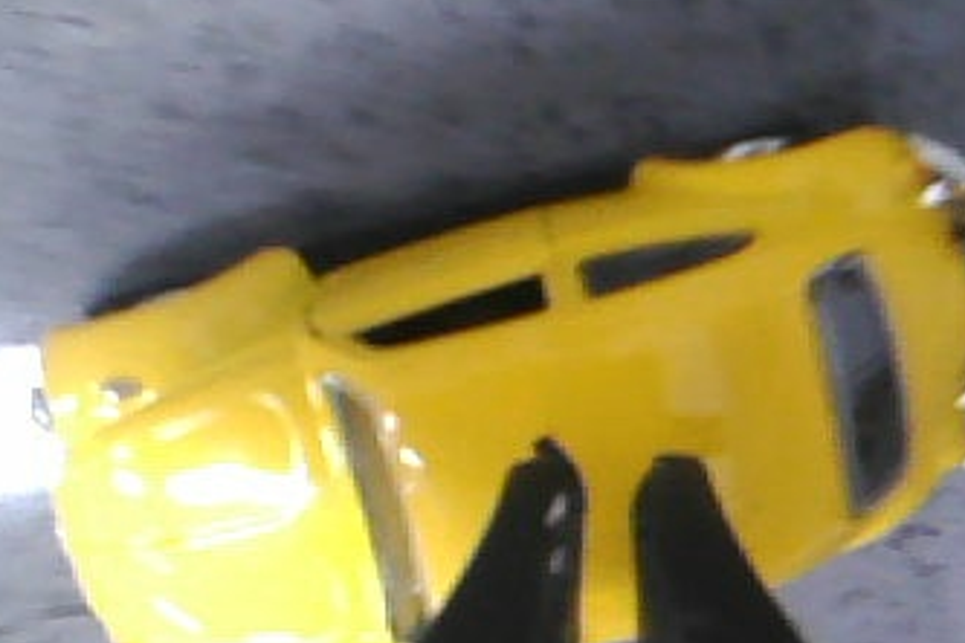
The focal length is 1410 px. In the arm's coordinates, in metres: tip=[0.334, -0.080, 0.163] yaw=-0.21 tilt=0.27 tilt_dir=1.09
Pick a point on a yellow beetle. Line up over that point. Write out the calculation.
Yellow beetle: at (288, 441)
Where the gripper would land: (562, 393)
Gap right in the image ≈ -0.028 m
Gap up in the image ≈ 0.005 m (measured parallel to the ground, though from here the point appears below the landing spot)
Image right, in the arm's axes = (cos(yaw), sin(yaw)) = (cos(-0.21), sin(-0.21)) = (0.978, -0.208)
Image up, in the arm's axes = (-sin(yaw), cos(yaw)) = (0.208, 0.978)
Move = gap right × image right + gap up × image up = -0.028 × (0.978, -0.208) + 0.005 × (0.208, 0.978) = (-0.026, 0.011) m
Target = tip + move = (0.334, -0.080) + (-0.026, 0.011) = (0.308, -0.069) m
Length of the move = √((-0.026)² + 0.011²) = 0.028 m
Lined up before moving (within 0.02 m)? 0.028 ≥ 0.02, so no
